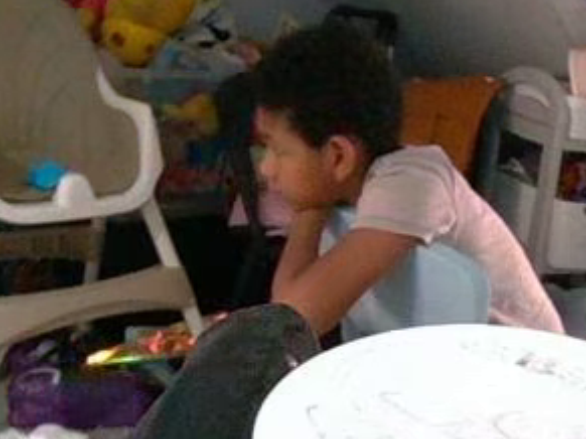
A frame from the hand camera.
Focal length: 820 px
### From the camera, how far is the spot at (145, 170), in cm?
145.1 centimeters.

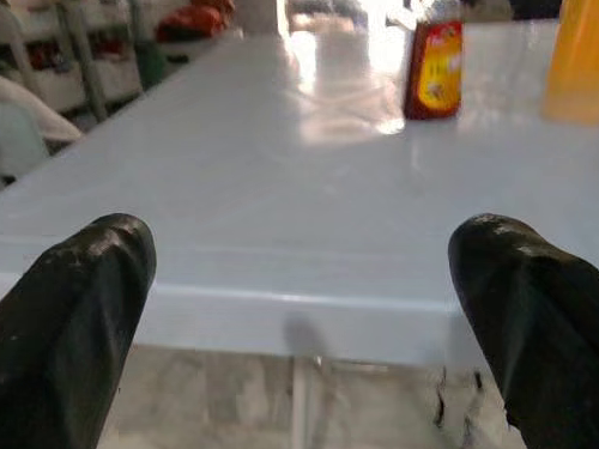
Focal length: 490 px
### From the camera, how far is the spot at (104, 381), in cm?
7.6 centimeters.

